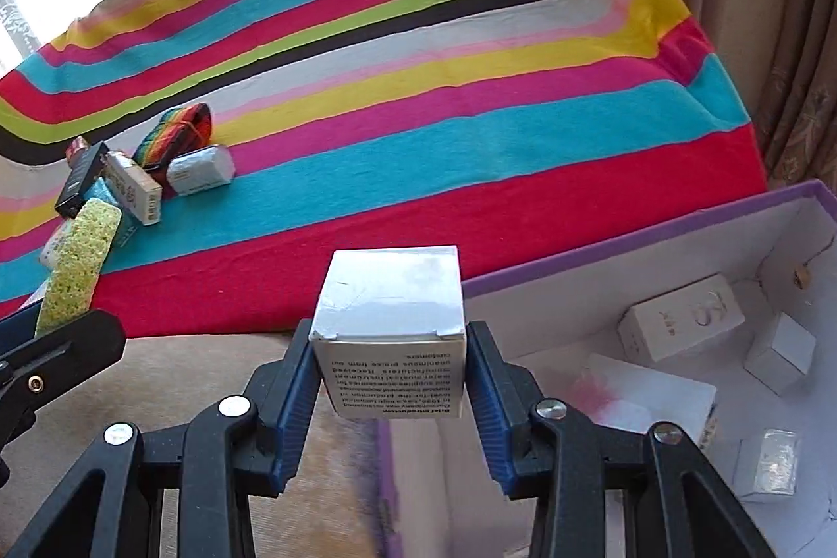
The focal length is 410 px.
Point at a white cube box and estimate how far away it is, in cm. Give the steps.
Position in the image: (388, 337)
Edges: (310, 335), (464, 330)
Size in the image = sqrt((464 - 310)**2 + (335 - 330)**2) = 154 px
Physical size ~ 3.9 cm
Distance from the camera = focal length * physical size / size in the image = 410 * 3.9 / 154 = 10.4 cm
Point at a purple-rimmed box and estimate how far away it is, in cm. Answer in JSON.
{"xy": [450, 536], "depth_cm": 19.0}
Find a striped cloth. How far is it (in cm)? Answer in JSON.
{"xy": [469, 60], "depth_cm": 31.2}
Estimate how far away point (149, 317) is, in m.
0.22
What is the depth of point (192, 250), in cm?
24.8
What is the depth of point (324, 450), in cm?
14.6
